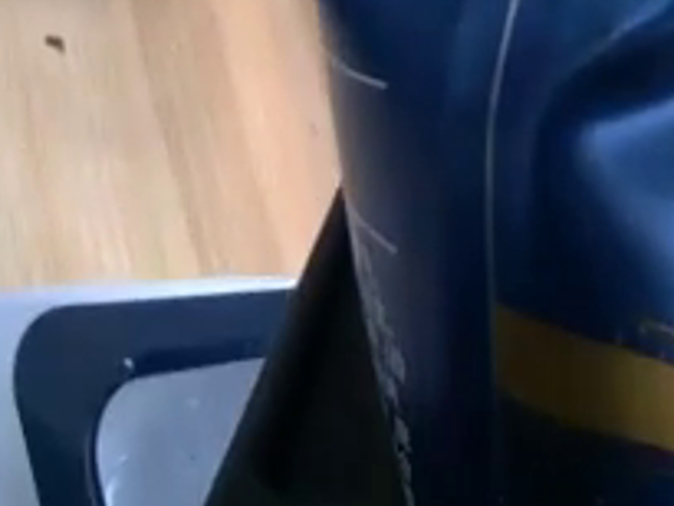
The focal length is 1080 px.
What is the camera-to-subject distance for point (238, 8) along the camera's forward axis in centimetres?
38.0

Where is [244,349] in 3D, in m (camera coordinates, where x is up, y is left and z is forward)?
(-0.016, 0.015, 0.185)

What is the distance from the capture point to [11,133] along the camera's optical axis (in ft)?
0.829

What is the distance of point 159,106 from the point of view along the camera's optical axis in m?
0.312

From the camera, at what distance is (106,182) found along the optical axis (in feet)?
0.918

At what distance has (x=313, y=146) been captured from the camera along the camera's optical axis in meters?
0.400

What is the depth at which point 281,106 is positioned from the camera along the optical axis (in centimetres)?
38.4

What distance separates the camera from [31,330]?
0.147 meters

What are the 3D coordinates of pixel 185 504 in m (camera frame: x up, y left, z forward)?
(-0.037, 0.022, 0.162)

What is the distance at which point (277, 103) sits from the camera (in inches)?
15.06

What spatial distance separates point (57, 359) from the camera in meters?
0.149
